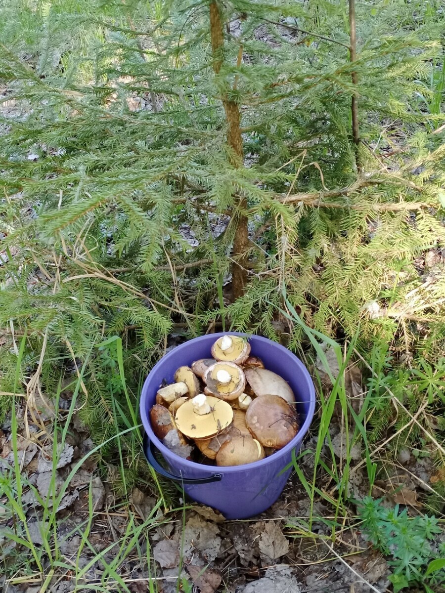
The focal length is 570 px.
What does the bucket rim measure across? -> 0.257 metres wide.
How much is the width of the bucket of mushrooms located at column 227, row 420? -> About 0.262 metres.
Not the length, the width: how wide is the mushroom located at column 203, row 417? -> Around 0.089 metres across.
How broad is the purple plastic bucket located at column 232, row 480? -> Around 0.250 metres, I'd say.
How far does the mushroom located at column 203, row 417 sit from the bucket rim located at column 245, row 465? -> It comes to 0.100 metres.
